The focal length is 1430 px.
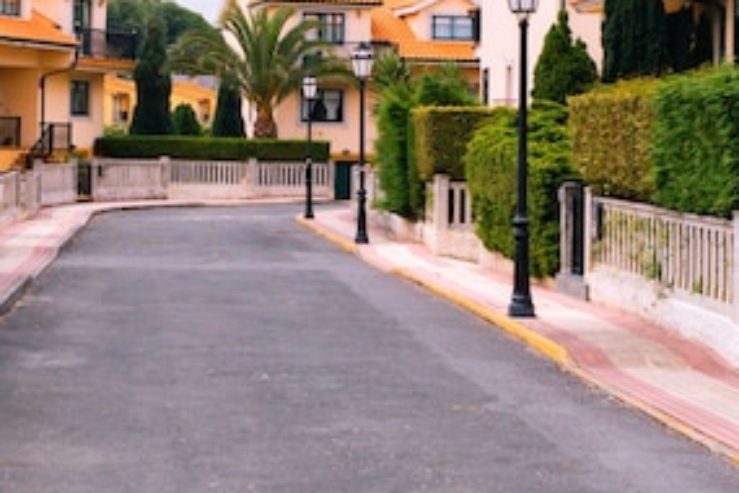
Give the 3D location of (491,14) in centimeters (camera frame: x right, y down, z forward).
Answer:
(363, -695, 4313)

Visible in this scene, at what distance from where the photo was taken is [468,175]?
25219 mm

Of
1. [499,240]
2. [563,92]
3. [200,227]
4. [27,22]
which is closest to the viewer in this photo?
[499,240]

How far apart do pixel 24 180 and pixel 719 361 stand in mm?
26676

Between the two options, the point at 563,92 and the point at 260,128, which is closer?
the point at 563,92

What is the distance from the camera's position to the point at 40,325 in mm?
15706

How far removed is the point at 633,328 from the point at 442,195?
11.9 metres

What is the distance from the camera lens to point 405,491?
8198 millimetres

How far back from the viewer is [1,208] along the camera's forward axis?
32437 mm

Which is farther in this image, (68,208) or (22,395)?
(68,208)

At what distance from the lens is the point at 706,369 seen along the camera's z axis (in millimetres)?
13270

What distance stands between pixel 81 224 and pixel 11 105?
70.9 feet

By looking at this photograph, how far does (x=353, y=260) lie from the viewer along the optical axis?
2687cm

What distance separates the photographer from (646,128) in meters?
16.1

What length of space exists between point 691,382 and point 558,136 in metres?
9.40

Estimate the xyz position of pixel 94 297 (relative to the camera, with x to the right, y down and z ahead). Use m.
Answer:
(-3.65, 0.68, 18.91)

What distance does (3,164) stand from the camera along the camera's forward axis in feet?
160

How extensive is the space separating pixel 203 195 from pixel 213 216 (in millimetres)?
11443

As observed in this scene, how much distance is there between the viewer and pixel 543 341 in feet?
48.0

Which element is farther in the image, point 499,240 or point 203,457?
point 499,240

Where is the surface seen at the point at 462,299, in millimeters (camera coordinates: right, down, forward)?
(1181, 672, 18777)

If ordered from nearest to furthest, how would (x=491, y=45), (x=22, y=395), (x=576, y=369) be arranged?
(x=22, y=395), (x=576, y=369), (x=491, y=45)

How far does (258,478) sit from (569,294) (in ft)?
37.2
